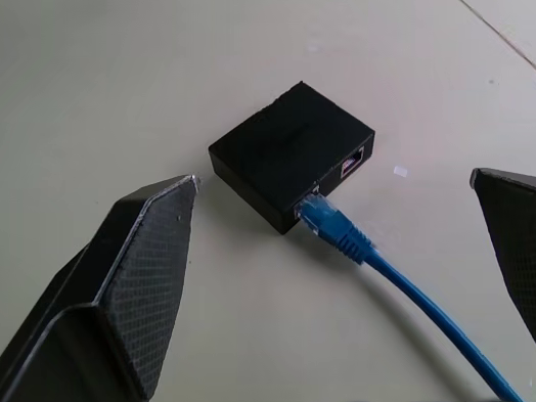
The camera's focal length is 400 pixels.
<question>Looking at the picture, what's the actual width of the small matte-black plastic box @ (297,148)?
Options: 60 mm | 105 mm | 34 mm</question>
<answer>60 mm</answer>
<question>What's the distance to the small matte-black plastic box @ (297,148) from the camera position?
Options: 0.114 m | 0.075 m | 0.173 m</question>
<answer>0.173 m</answer>
